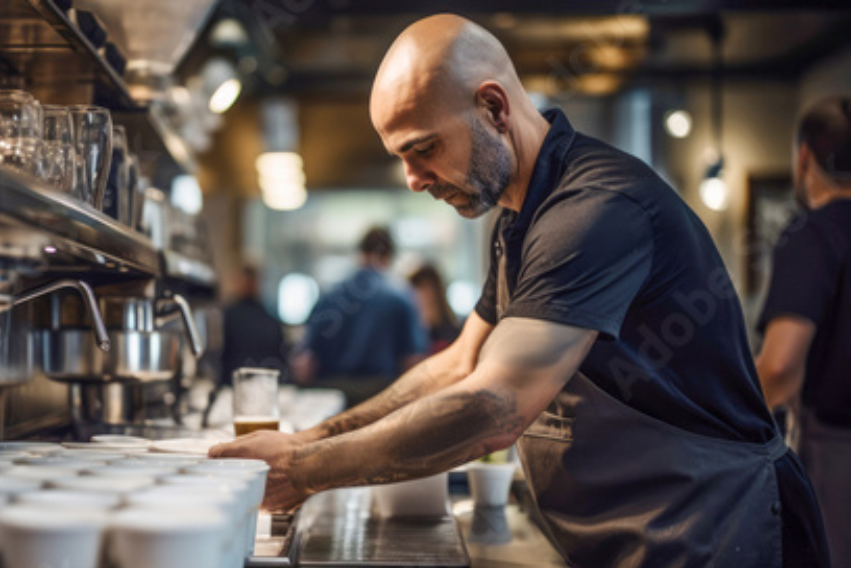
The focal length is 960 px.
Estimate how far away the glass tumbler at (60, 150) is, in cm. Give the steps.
Endpoints: (60, 106), (60, 190)
Real size ≈ 13.8 cm
Size in the image = 190 - 106 = 84 px
Depth = focal length · real size / size in the image = 960 · 13.8 / 84 = 157.7 cm
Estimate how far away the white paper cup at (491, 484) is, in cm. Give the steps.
Endpoints: (467, 470), (515, 470)
Real size ≈ 10.7 cm
Size in the image = 515 - 467 = 48 px
Depth = focal length · real size / size in the image = 960 · 10.7 / 48 = 214.0 cm
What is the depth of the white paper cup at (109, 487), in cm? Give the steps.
Endpoints: (54, 485), (153, 484)
Real size ≈ 11.7 cm
Size in the image = √((153 - 54)² + (485 - 484)²) = 99 px
Depth = focal length · real size / size in the image = 960 · 11.7 / 99 = 113.5 cm
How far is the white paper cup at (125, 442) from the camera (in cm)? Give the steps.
Endpoints: (90, 438), (152, 443)
Real size ≈ 10.9 cm
Size in the image = √((152 - 90)² + (443 - 438)²) = 62 px
Depth = focal length · real size / size in the image = 960 · 10.9 / 62 = 168.8 cm
